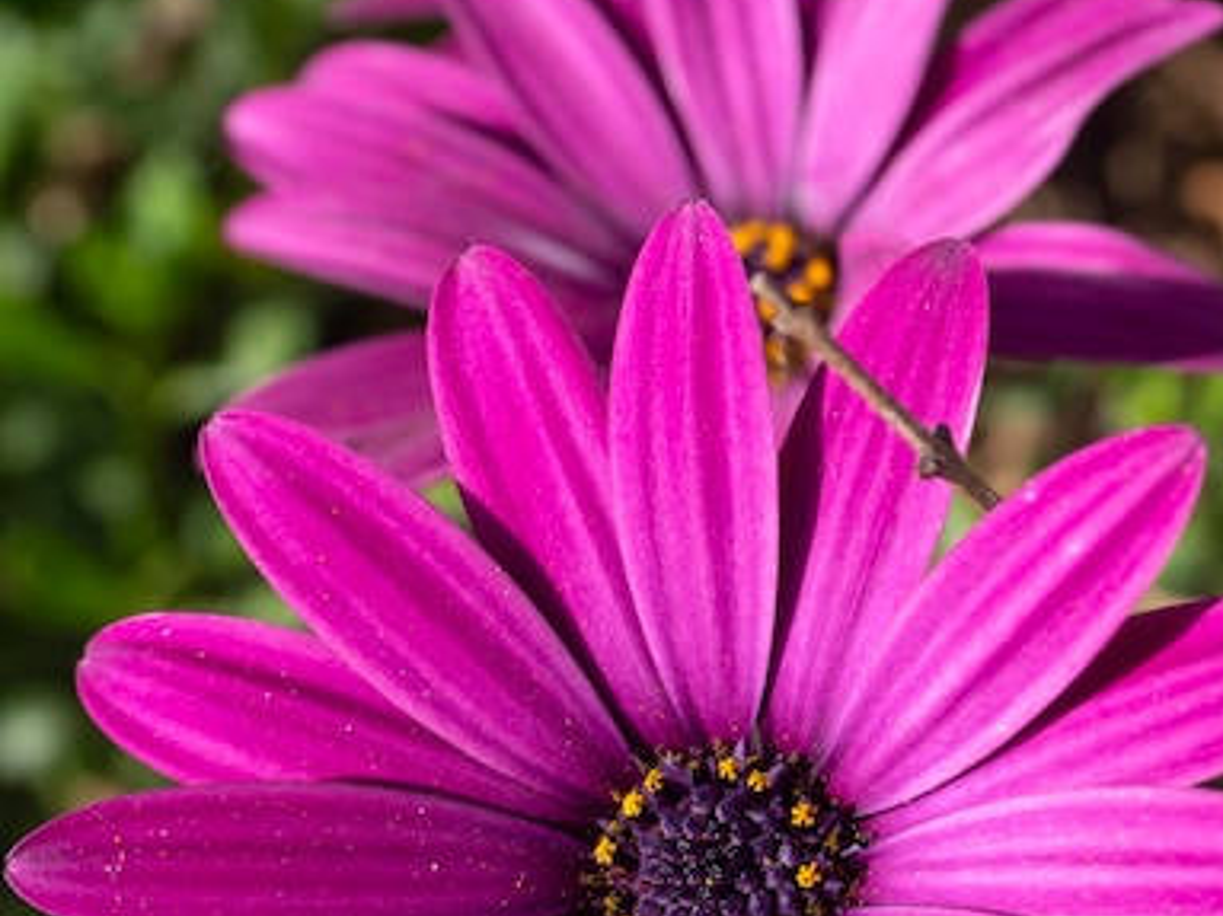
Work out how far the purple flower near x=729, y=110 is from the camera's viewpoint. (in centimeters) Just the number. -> 18.8
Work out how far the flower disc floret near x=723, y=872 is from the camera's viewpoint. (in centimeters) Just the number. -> 16.5
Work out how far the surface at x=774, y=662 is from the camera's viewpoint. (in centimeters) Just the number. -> 16.5
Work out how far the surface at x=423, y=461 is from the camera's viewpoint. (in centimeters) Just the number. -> 16.8
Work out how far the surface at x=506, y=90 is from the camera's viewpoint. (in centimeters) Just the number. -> 18.2
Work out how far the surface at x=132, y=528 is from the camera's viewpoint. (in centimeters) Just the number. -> 26.9
